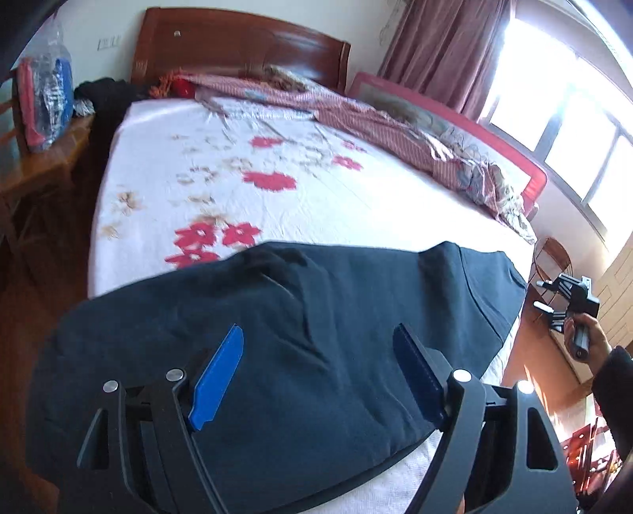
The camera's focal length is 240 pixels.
1. camera to the bed at <237, 166> distance pls
Give it in cm. Number only.
44
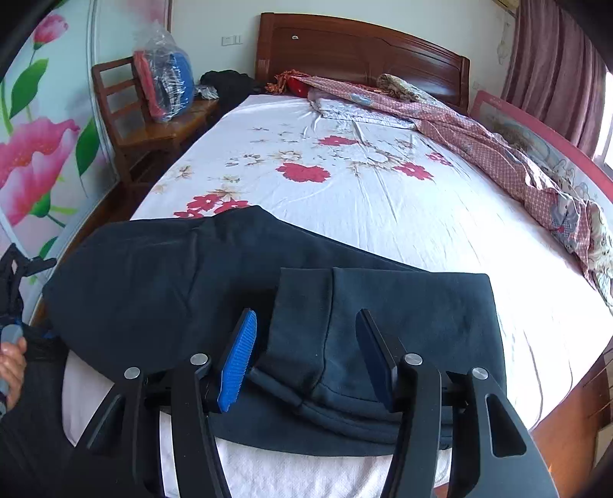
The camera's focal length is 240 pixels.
2. camera to the bed at <345, 192> distance pls
Give it in cm. Number only.
43
